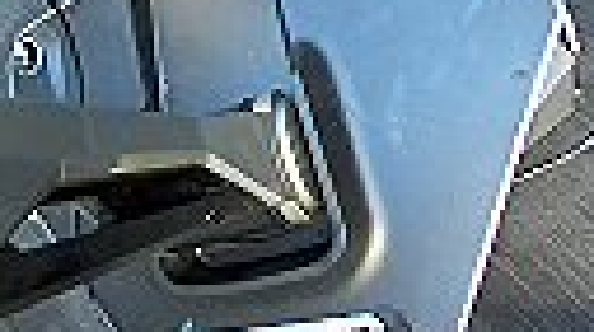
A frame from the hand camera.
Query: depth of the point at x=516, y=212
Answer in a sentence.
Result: The distance between the lens and the point at x=516, y=212 is 63.3 cm.
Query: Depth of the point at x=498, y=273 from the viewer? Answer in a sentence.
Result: The camera sees the point at x=498, y=273 at a depth of 64.4 cm.
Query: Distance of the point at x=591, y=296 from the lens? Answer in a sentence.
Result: The camera is separated from the point at x=591, y=296 by 61.4 cm.
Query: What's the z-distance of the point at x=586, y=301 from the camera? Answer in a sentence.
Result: The distance between the lens and the point at x=586, y=301 is 61.6 cm.
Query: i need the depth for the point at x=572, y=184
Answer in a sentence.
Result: The camera sees the point at x=572, y=184 at a depth of 61.4 cm.
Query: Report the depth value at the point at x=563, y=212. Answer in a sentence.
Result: The camera is separated from the point at x=563, y=212 by 61.8 cm.
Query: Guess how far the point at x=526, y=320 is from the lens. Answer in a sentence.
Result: From the look of it, the point at x=526, y=320 is 63.7 cm from the camera.
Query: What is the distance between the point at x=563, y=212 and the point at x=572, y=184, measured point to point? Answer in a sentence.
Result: In the real scene, the point at x=563, y=212 and the point at x=572, y=184 are separated by 4.2 cm, point to point.
